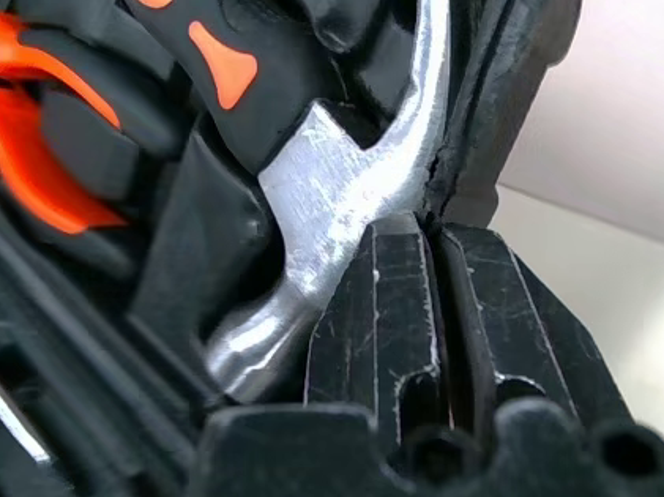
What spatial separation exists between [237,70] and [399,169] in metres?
0.041

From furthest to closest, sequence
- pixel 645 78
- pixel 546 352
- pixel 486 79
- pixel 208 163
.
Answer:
pixel 645 78 > pixel 208 163 > pixel 486 79 > pixel 546 352

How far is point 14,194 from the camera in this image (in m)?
0.186

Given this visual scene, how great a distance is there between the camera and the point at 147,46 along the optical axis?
15.5 cm

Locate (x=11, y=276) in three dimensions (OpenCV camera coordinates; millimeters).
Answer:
(-89, 8, 183)

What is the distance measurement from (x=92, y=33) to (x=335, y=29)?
0.273 ft

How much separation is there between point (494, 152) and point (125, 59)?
0.101 meters

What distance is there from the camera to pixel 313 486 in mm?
55

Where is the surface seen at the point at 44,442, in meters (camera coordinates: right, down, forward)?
(-0.068, 0.046, 0.157)

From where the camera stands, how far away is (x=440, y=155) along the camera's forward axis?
0.105m

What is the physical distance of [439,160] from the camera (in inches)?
4.16

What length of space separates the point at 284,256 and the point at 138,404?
5.4 cm

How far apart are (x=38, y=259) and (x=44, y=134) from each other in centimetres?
3.7

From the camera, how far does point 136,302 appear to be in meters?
0.164

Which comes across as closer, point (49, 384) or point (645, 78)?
point (49, 384)

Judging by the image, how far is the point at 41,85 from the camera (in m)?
0.188

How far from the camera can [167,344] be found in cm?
15.8

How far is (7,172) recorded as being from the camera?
0.185m

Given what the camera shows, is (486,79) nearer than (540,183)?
Yes

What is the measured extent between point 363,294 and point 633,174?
14.8 centimetres

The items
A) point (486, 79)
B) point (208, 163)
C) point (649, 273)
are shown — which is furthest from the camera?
point (649, 273)

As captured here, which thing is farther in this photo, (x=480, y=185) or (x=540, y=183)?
(x=540, y=183)

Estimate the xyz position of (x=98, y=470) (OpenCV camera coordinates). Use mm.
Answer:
(-54, 52, 152)
